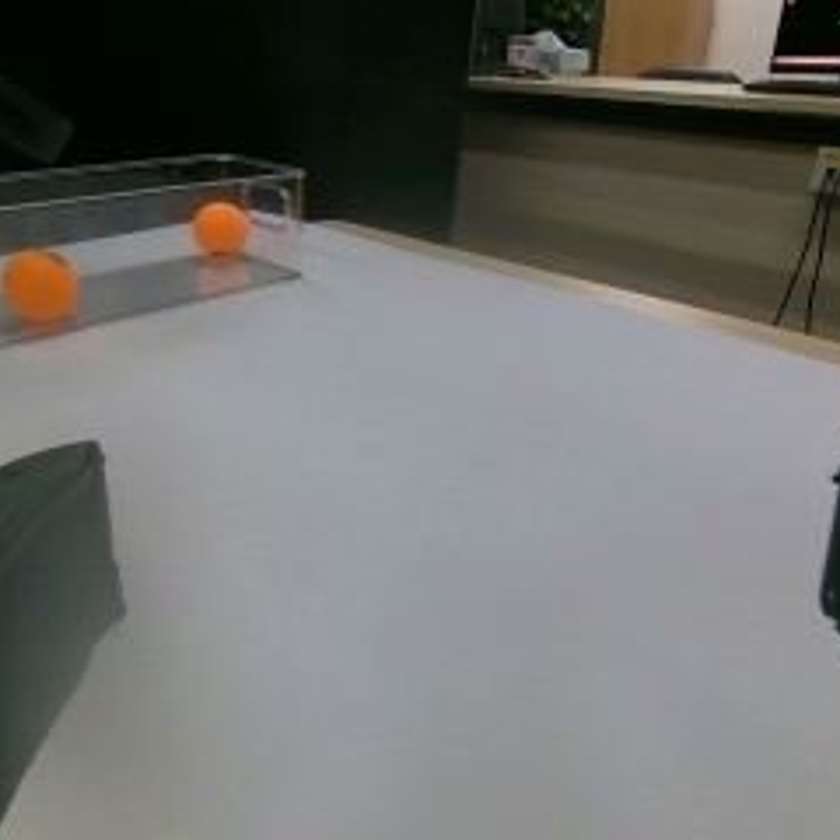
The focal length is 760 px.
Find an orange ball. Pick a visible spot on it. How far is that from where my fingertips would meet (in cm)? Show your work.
Where the fingertips would meet: pixel (457, 463), depth ≈ 11.2 cm
Orange ball: pixel (40, 281), depth ≈ 40.2 cm
Forward = object depth − fingertip depth = 40.2 − 11.2 = 29.0 cm
Right of the fingertips ≈ -19.8 cm
Down from the fingertips ≈ -7.9 cm
Distance = √(forward² + right² + down²) = √(29.0² + (-19.8)² + (-7.9)²) = 36.0 cm
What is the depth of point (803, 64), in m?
1.542
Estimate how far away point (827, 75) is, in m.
1.517
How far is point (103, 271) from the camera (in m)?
0.429
